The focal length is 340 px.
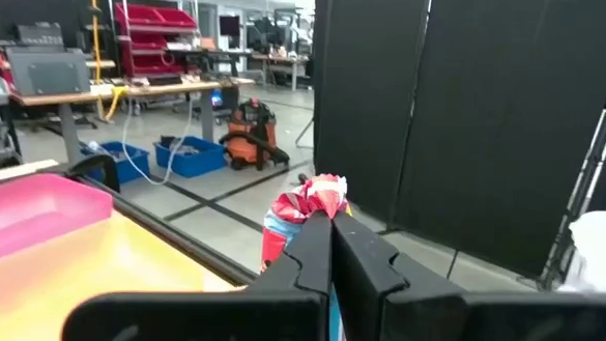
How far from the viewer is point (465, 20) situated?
1.671 meters

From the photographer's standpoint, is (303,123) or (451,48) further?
(303,123)

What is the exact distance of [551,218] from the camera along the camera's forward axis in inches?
65.12

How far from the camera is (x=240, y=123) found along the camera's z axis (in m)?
2.886

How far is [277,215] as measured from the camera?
0.376 feet

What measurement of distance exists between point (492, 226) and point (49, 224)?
1.973m

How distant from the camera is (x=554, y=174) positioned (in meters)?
1.598

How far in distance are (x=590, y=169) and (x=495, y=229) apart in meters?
0.526

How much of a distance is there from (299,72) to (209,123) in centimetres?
285.6

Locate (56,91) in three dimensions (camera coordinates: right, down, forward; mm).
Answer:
(-1427, -455, 1887)

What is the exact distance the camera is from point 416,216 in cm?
216.0

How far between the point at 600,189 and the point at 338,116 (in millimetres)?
1466

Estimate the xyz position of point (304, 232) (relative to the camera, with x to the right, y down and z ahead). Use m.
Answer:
(0.000, 0.016, 0.087)

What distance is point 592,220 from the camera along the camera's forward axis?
1.174 metres

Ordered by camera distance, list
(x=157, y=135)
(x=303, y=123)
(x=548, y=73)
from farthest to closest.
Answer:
(x=303, y=123) → (x=157, y=135) → (x=548, y=73)

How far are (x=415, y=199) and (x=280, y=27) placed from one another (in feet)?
13.483

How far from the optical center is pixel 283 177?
9.371ft

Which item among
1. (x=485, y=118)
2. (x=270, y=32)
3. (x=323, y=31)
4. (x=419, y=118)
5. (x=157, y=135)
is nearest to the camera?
(x=485, y=118)

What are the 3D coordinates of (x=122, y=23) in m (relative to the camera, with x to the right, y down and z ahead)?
(-2.071, -1.688, 3.754)

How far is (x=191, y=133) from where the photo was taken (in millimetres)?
3491

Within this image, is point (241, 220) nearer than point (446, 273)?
No

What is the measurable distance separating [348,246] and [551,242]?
2.042m

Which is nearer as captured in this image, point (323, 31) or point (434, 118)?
point (434, 118)
